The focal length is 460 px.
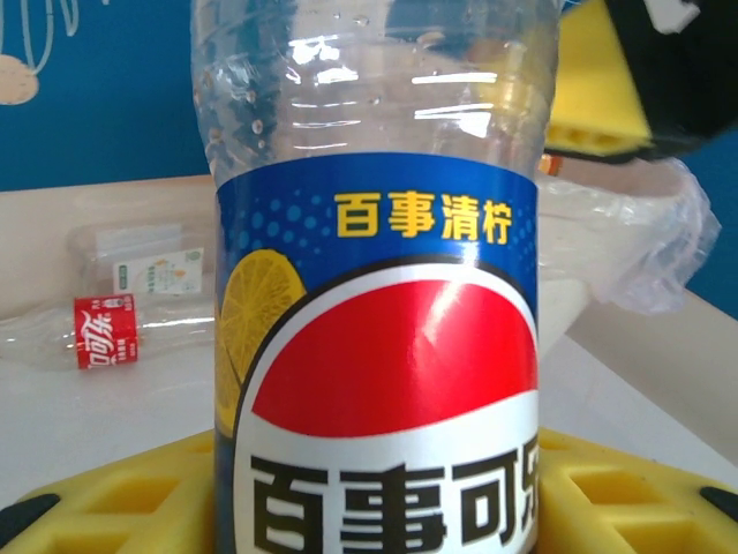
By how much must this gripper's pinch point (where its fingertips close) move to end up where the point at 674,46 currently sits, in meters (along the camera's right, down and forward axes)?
(0.107, -0.117, 0.066)

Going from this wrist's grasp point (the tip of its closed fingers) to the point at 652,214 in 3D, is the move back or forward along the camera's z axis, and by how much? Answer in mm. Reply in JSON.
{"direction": "forward", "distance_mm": 145}

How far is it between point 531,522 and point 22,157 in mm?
434

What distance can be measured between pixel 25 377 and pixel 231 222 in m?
0.419

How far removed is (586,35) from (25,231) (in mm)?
441

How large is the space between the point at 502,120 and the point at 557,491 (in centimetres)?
5.5

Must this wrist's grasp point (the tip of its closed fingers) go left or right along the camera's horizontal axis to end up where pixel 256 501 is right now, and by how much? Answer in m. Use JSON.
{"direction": "left", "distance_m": 0.016}

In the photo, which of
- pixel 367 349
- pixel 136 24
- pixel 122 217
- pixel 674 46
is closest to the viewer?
pixel 367 349

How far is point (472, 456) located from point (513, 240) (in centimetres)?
3.0

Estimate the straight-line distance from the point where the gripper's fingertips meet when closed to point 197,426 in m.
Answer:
0.340

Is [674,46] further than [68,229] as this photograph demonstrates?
No

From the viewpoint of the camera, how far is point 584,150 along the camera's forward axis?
171mm

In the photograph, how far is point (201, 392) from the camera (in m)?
0.412

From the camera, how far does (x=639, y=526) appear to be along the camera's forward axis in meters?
0.057

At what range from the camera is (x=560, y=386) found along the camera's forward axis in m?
0.565

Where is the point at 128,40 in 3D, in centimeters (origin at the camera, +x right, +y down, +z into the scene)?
(-18.9, -18.4, 35.2)

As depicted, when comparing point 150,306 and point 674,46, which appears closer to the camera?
point 674,46

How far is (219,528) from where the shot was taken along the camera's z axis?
61 millimetres

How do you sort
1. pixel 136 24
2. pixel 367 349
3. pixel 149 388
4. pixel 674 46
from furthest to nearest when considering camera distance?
pixel 149 388, pixel 136 24, pixel 674 46, pixel 367 349

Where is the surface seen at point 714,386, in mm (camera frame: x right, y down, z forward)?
(464, 148, 605)

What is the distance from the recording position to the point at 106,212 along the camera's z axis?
42.5 centimetres

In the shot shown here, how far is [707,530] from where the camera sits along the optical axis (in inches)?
2.17

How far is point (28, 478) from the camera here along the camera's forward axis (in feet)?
1.042

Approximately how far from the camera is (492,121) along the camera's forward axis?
0.068 meters

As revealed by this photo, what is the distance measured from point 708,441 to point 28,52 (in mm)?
867

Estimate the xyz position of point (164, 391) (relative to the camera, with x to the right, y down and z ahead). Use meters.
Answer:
(-0.183, 0.103, 0.401)

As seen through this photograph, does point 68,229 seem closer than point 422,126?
No
